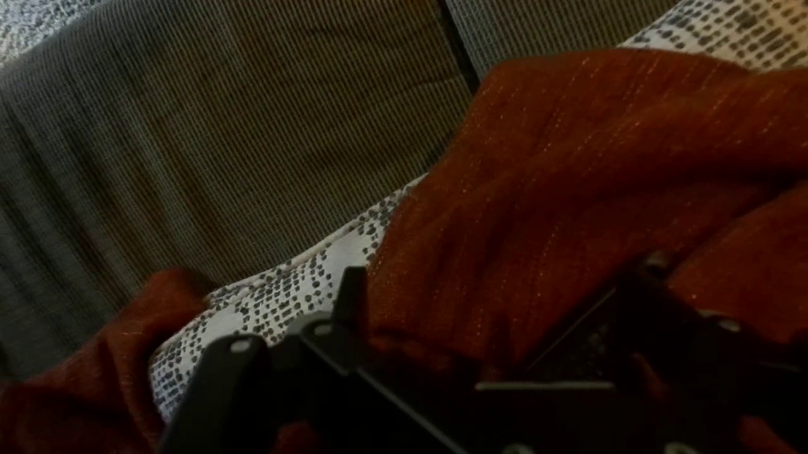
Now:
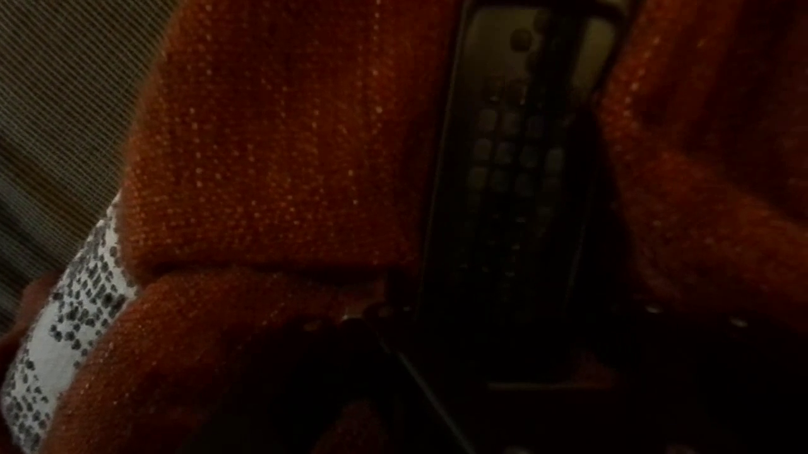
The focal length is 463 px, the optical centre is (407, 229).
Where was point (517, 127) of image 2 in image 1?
[612, 327]
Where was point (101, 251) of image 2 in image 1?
[294, 293]
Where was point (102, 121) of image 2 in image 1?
[265, 172]
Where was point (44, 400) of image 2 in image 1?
hidden
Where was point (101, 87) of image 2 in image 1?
[275, 150]
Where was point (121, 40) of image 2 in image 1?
[304, 124]
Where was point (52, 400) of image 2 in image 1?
hidden
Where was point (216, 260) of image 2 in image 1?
[424, 344]
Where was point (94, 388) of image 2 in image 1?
hidden
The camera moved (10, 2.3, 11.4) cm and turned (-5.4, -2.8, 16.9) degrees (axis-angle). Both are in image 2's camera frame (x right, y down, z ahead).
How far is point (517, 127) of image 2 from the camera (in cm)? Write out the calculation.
Same point in image 1: (612, 327)
Lens distortion: small
With the camera's turn undone = (612, 327) rotated by (5.4, 2.8, -16.9) degrees = (651, 217)
Disparity in x = 651 - 517 = 134 px
Pixels from centre = 651 - 407 = 244 px
Depth = (focal length * move right - pixels from centre * move ahead) / disparity = (463 * 10 - 244 * 11.4) / 134 = (4630 - 2781.6) / 134 = 1848.4 / 134 = 13.8 cm
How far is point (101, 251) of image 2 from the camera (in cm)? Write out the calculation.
Same point in image 1: (294, 293)
Lens distortion: small
With the camera's turn undone = (294, 293) rotated by (5.4, 2.8, -16.9) degrees = (335, 275)
Disparity in x = 335 - 101 = 234 px
Pixels from centre = 335 - 407 = -72 px
Depth = (focal length * move right - pixels from centre * move ahead) / disparity = (463 * 10 - (-72) * 11.4) / 234 = (4630 - (-820.8)) / 234 = 5450.8 / 234 = 23.3 cm
